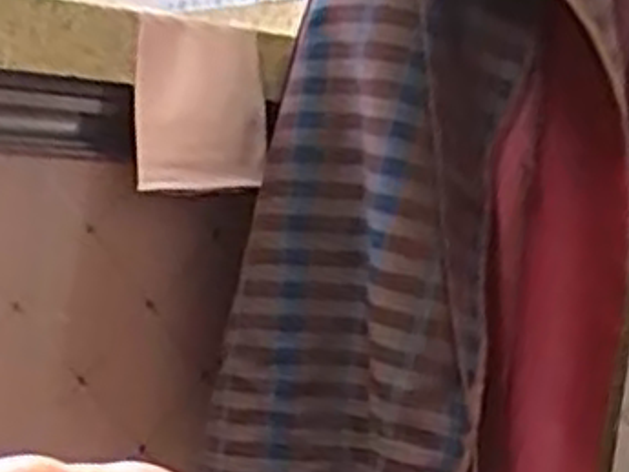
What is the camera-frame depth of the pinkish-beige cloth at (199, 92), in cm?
85.4
